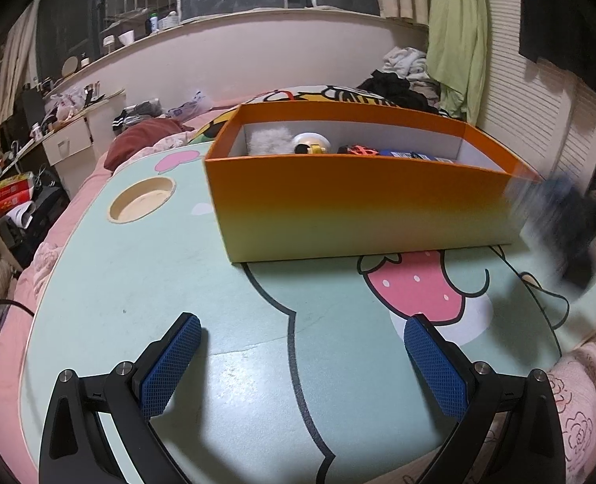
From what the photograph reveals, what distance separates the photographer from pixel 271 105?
7.39 inches

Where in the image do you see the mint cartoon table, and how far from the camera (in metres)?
(184, 266), 0.145 metres

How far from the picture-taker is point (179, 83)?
106.5 centimetres

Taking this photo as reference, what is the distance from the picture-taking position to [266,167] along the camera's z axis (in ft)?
0.339

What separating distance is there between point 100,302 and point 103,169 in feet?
3.403

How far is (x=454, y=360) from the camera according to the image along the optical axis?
6.6cm

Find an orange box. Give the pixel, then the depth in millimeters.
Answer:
(342, 203), 120 millimeters

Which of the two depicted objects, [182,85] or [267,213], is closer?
[267,213]

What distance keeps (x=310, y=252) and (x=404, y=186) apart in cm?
6.6

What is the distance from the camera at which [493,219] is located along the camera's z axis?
13.5 centimetres

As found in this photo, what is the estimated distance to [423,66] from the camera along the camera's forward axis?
97.4cm

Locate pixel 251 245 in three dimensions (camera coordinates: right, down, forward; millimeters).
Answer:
(-26, 2, 136)

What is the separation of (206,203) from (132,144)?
791 millimetres

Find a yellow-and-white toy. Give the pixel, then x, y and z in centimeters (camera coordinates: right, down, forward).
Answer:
[312, 143], at (1.1, -8.0, 18.6)

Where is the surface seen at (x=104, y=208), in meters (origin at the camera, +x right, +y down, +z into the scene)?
(-0.210, -0.038, 0.202)

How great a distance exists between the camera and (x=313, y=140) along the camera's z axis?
189mm

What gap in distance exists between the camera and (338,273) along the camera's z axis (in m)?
0.142

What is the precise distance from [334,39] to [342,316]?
1.465m

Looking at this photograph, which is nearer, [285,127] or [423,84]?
[285,127]

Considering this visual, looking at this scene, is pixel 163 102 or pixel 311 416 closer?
pixel 311 416
